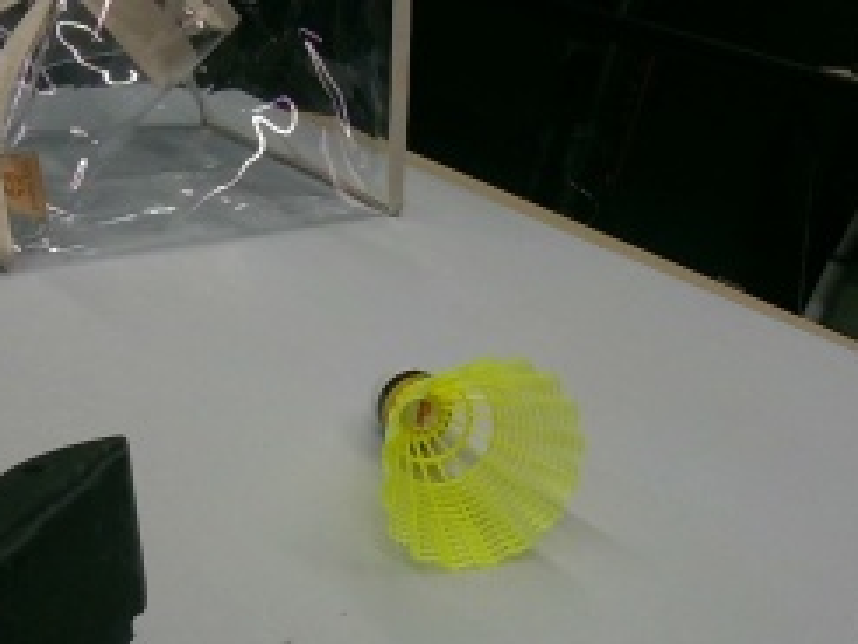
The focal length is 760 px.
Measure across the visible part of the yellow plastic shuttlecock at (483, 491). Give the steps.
Real size: about 6.2 cm
Endpoints: (478, 362), (487, 564)
Size in pixels = sqrt((487 - 478)^2 + (564 - 362)^2) = 202 px
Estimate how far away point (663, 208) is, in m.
1.919
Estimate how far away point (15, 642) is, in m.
0.063
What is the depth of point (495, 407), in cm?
24.1
